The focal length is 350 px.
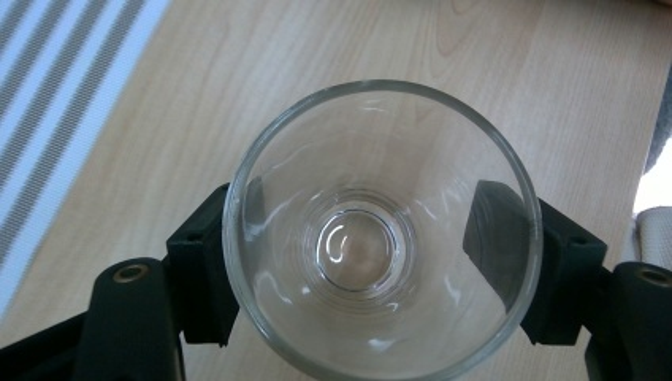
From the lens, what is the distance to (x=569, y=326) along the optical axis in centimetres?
7.4

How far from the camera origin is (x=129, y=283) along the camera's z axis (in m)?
0.065

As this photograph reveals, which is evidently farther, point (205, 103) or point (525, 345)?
point (205, 103)

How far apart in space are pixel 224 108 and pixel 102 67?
8.1 cm

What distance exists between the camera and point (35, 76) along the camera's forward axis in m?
0.207

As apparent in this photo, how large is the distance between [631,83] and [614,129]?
31 mm

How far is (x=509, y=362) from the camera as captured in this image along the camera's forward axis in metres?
0.174

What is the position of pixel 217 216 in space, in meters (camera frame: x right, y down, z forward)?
(-0.028, 0.006, 0.080)

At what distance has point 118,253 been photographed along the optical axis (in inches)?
7.43

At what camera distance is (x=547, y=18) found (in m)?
0.205

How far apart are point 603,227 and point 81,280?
0.935 ft

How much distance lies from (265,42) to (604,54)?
201 mm

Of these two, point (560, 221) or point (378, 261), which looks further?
point (378, 261)

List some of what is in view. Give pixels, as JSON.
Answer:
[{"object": "clear drinking glass", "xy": [381, 230]}]

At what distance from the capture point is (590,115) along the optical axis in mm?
195

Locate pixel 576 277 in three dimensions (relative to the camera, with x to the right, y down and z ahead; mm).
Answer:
(49, 18, 70)

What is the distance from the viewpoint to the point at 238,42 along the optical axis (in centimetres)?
20.8
